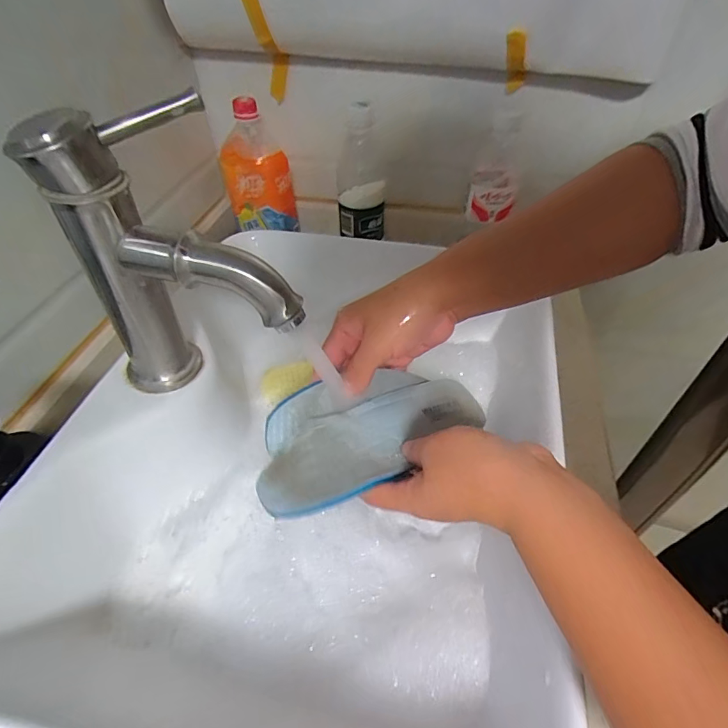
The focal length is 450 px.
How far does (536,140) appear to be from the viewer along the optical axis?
0.671 meters

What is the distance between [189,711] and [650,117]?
74.5cm

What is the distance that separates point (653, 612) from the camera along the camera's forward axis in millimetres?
180

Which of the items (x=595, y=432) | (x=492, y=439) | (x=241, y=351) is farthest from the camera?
(x=595, y=432)

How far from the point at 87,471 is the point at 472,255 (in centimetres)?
31.3

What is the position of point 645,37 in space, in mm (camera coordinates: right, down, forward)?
(310, -359, 498)

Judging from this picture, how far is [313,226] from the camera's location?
2.364 feet

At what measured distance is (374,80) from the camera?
1.978ft

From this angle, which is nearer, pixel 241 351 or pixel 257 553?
pixel 257 553

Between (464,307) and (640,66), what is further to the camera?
(640,66)

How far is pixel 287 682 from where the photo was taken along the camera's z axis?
28.6 centimetres

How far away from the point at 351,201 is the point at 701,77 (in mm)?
428

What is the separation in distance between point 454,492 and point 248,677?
0.191m

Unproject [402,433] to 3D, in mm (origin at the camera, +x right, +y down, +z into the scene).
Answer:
(29, 53, 333)

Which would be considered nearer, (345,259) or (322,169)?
(345,259)

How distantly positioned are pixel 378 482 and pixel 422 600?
0.106m

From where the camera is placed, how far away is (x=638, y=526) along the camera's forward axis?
0.733 metres

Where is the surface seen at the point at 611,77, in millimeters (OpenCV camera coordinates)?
(298, -343, 543)

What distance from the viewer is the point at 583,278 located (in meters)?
0.332

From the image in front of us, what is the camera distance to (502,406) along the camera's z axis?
1.475ft

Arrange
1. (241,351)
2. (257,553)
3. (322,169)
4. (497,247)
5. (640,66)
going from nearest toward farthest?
(497,247) → (257,553) → (241,351) → (640,66) → (322,169)

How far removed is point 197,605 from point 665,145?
1.535ft

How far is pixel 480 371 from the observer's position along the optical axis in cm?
46.9
